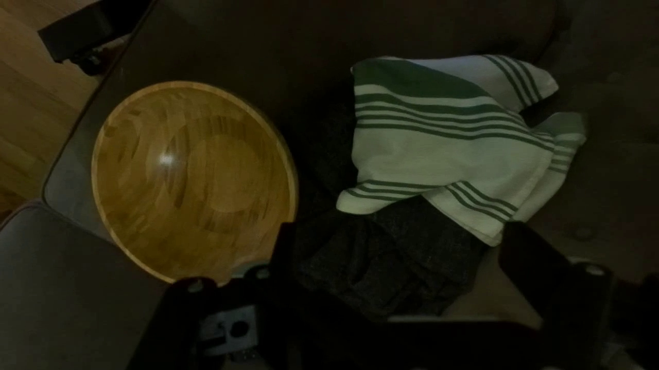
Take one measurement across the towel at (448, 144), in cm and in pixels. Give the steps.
Physical span ≈ 30.4 cm
Endpoints: (353, 133), (572, 160)
Span in pixels = sqrt((572 - 353)^2 + (160 - 133)^2) = 221 px
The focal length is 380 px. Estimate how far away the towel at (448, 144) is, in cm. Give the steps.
Distance from the camera = focal length * physical span / span in pixels = 380 * 30.4 / 221 = 52.3 cm
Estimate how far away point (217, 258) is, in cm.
57.9
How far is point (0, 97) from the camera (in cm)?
97.6
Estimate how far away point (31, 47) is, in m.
0.961
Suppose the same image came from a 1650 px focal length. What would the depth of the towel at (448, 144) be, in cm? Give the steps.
Distance from the camera = focal length * physical span / span in pixels = 1650 * 30.4 / 221 = 227.0 cm
